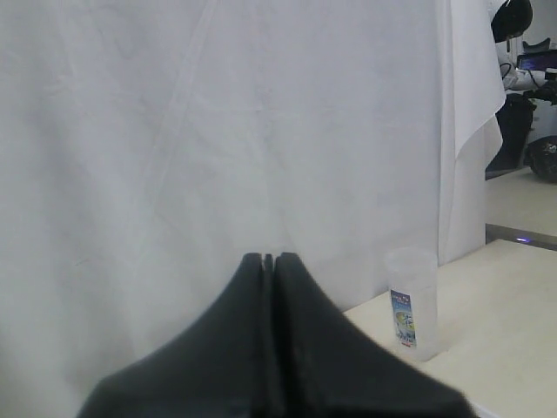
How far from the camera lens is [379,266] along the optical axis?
933mm

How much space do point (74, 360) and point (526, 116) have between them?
2134 millimetres

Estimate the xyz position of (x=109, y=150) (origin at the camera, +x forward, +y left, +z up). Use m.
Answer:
(0.621, 0.241, 0.057)

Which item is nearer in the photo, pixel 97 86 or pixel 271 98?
pixel 97 86

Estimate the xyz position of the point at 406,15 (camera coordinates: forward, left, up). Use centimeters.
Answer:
(88.3, -26.6, 35.6)

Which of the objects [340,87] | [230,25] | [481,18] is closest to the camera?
[230,25]

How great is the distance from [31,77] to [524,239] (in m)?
1.158

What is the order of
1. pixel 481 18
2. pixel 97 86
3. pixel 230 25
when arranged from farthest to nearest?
pixel 481 18 > pixel 230 25 > pixel 97 86

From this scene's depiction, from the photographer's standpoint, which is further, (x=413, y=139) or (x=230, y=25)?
(x=413, y=139)

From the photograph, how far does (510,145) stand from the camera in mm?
2020

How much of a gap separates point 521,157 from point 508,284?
1344 millimetres

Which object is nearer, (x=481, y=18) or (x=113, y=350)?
(x=113, y=350)

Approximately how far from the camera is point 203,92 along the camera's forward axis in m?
0.687

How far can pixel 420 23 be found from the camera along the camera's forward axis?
906mm

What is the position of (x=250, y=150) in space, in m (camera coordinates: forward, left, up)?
(0.738, 0.045, 0.068)

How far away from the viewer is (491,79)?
947 mm

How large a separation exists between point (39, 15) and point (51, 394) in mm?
515

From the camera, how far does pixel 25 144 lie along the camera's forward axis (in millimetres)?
564

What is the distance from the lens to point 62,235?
597 millimetres

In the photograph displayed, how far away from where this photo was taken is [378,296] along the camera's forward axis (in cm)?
93.3

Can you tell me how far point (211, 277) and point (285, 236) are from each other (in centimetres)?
15.6

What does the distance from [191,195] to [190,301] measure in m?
0.177

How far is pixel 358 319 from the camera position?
2.799ft
